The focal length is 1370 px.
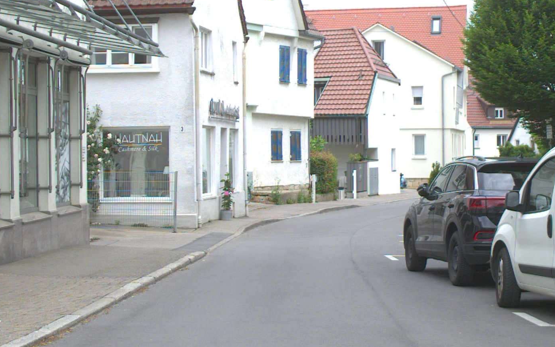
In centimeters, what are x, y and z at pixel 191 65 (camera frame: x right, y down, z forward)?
(-194, -244, 3092)

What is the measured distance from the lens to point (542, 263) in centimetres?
1302

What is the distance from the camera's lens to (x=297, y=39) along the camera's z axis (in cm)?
4884

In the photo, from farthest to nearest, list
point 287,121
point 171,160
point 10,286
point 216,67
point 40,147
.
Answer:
point 287,121 → point 171,160 → point 216,67 → point 40,147 → point 10,286

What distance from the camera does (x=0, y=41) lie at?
17.9 metres

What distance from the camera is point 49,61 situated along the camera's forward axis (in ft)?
71.0

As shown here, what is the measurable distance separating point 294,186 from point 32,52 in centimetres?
2986

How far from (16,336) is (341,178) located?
44.0 metres

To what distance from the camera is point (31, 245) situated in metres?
19.8

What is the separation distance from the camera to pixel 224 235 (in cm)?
2936

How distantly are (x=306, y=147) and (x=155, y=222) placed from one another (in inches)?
782

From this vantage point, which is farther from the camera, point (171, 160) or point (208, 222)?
point (171, 160)

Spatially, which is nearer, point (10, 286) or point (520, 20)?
point (10, 286)

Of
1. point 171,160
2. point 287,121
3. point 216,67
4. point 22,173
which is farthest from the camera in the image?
point 287,121

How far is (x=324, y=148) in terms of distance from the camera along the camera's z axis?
2171 inches

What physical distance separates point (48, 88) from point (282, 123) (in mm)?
27248

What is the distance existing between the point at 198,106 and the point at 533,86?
56.7 feet

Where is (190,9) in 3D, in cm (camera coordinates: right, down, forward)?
(-194, -363, 3054)

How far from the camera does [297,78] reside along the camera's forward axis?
4893 cm

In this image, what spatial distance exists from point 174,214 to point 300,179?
62.8 ft

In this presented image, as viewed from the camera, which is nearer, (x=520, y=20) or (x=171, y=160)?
(x=171, y=160)

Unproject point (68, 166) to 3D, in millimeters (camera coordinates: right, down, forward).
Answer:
(-3413, -118, 22265)

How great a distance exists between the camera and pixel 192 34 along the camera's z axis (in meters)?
30.9
